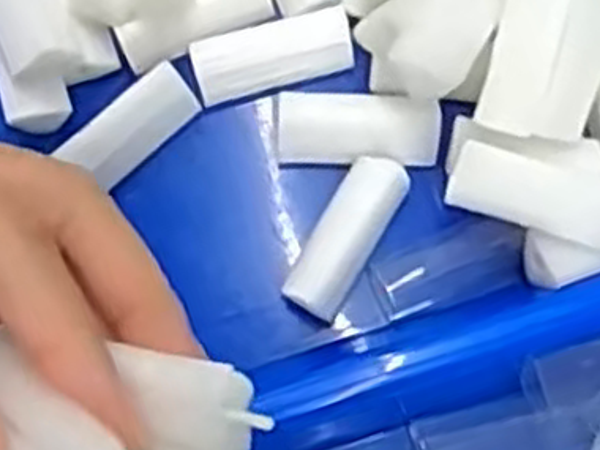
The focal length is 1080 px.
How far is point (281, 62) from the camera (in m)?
0.304
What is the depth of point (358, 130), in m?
0.302
